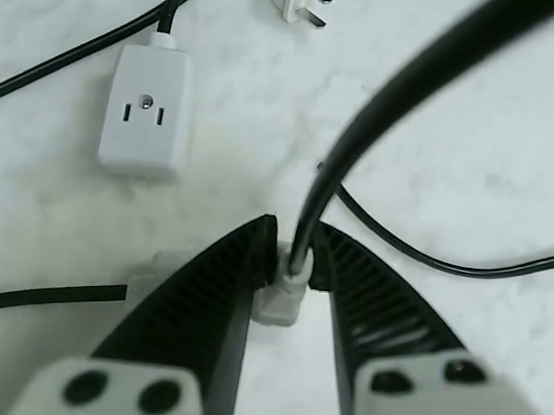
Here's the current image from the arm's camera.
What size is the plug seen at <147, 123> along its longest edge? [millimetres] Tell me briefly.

The object referred to as the plug seen at <147, 123> is roughly 59 mm long.

